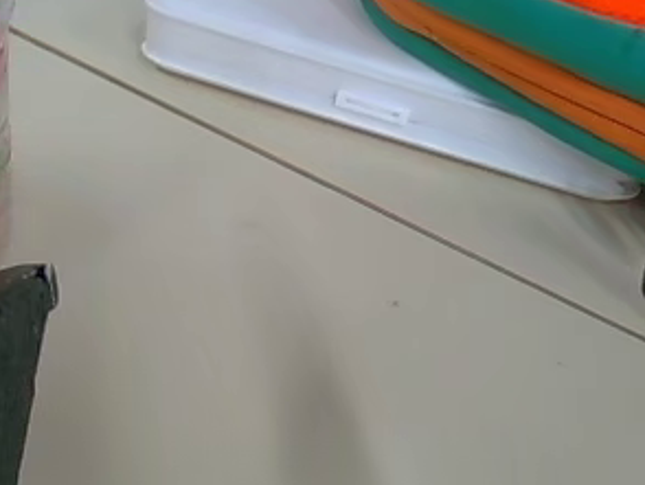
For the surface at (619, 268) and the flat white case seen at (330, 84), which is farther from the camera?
the flat white case seen at (330, 84)

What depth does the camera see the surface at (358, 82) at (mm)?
~293 millimetres

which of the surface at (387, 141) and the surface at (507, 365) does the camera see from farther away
the surface at (387, 141)

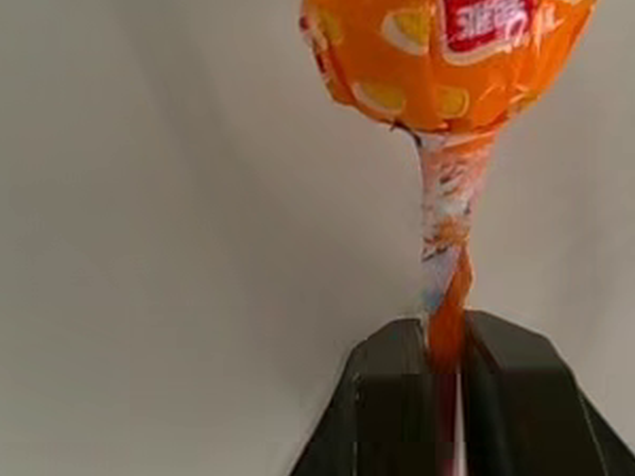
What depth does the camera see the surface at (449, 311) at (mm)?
~94 millimetres

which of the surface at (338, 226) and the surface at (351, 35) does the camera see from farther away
the surface at (338, 226)

